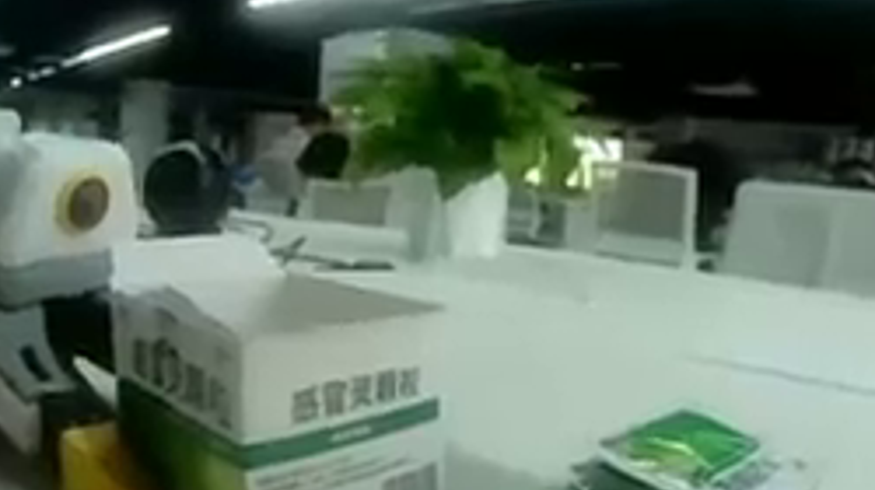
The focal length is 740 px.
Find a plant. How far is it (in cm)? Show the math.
Position in the image: (470, 113)
Edges: (354, 142), (568, 90)
Size in the image = √((568 - 354)² + (142 - 90)²) = 220 px
Actual size ≈ 29.6 cm
Depth = focal length × actual size / size in the image = 740 × 29.6 / 220 = 99.6 cm
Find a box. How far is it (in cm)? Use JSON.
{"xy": [278, 393], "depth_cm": 18.0}
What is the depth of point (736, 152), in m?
4.502
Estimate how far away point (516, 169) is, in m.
0.951
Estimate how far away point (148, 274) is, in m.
0.237
